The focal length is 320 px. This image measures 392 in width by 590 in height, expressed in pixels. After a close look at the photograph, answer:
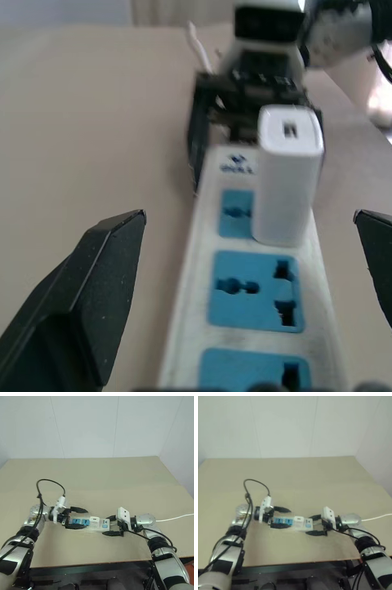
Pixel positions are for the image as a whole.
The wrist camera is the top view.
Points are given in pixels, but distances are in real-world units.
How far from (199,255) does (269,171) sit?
0.044m

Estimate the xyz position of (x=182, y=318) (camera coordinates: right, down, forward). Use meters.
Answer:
(-0.004, 0.042, 0.110)

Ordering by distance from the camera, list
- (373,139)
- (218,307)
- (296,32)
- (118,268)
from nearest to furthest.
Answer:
(118,268), (218,307), (296,32), (373,139)

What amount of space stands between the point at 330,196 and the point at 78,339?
20.2cm

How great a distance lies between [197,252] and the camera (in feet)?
0.433

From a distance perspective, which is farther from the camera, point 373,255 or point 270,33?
point 270,33

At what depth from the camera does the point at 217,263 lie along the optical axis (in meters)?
0.125

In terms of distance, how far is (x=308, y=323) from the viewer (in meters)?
0.099

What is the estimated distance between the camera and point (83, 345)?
6.4 cm

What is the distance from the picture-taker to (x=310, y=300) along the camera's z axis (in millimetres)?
107

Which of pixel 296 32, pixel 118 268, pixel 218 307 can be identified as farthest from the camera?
pixel 296 32

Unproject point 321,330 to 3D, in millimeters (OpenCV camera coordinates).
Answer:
(39, 42, 97)

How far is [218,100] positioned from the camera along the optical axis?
23.1 cm

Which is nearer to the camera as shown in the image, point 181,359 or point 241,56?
point 181,359

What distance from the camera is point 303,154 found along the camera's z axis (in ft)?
0.359

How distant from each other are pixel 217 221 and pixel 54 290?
0.090m

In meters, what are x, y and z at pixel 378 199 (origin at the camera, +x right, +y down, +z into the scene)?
(0.127, 0.002, 0.215)

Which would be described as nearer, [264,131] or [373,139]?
[264,131]

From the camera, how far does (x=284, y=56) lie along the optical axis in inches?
8.27

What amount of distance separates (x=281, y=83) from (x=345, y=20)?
113 mm

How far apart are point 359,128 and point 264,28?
6.02 inches

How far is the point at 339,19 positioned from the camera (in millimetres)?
261

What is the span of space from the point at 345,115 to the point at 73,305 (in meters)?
0.323
